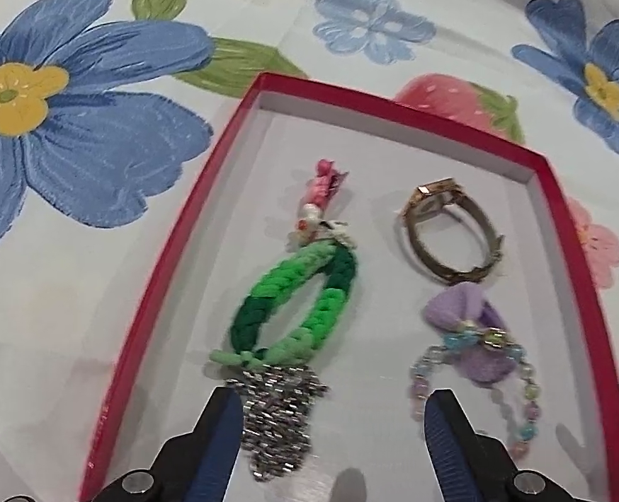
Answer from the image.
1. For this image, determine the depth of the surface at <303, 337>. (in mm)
~169mm.
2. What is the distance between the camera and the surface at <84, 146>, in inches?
~8.5in.
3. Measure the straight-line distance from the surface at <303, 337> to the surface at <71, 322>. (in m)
~0.096m.
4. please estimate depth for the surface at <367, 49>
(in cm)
~36.0cm.
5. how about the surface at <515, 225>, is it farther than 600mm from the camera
Nope.
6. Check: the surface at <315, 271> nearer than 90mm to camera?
Nope.
